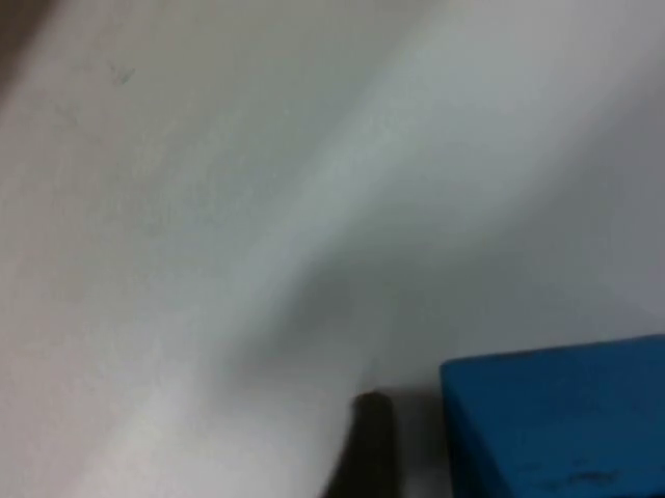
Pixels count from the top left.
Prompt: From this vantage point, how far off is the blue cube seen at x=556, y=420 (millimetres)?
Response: 91

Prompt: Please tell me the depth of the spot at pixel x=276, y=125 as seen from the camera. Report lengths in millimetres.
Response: 113

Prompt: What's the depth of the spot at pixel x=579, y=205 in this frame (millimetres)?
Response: 118

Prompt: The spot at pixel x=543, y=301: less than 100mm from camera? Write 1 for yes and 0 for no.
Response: 0

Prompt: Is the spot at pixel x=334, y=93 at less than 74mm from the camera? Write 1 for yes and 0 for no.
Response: 0

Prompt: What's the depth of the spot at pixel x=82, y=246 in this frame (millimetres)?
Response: 116

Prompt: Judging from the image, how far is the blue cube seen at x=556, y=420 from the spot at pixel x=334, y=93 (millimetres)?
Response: 65

